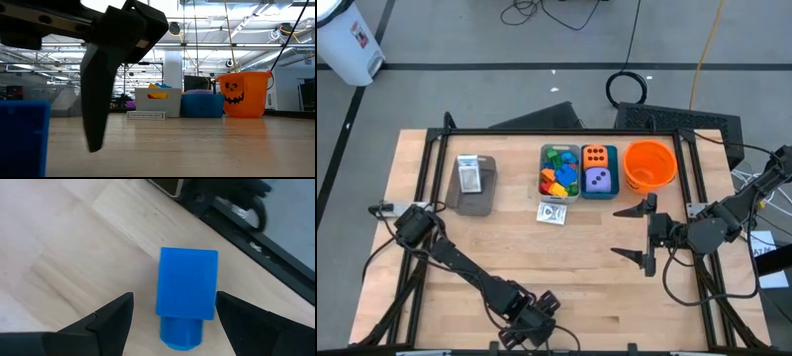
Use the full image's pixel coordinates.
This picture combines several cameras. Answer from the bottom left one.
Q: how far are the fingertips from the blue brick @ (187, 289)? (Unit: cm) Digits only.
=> 2.4
